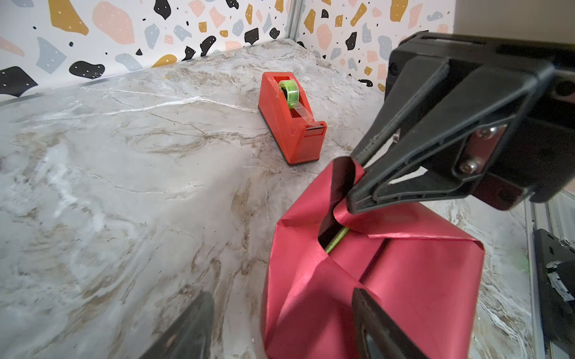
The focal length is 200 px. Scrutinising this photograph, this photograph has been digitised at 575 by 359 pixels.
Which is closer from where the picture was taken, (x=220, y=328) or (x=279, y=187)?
(x=220, y=328)

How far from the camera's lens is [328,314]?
9.1cm

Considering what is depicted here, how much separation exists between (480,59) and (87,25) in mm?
511

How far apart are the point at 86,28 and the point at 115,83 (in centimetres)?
8.2

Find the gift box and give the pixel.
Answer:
[337, 238]

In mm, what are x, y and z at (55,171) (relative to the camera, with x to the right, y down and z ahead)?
(-273, -21, 241)

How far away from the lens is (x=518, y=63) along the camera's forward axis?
8.4cm

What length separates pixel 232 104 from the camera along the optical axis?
15.13 inches

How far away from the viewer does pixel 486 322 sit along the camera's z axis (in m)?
0.249

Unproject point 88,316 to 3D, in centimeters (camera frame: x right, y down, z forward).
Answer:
(-17.1, 10.3, 17.5)

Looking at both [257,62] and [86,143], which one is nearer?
[86,143]

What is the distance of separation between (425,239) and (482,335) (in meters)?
0.231

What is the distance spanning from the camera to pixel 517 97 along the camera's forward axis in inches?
3.12

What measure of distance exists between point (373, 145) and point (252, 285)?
0.597 feet

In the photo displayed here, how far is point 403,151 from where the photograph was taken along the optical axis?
9.2 centimetres

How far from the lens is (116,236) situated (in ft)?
0.705

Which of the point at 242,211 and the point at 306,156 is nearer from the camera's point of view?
the point at 242,211

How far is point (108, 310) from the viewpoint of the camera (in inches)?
7.09
